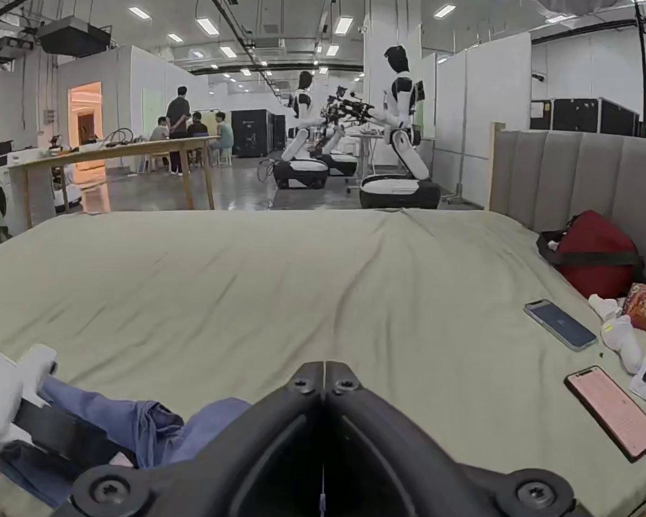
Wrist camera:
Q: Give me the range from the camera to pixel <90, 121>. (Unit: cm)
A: About 566.0 centimeters
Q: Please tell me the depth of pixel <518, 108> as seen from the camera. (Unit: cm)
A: About 216.1 centimeters
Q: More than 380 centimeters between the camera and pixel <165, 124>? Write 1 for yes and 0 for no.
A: 1
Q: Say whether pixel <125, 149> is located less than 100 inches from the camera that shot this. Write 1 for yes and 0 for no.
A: 1
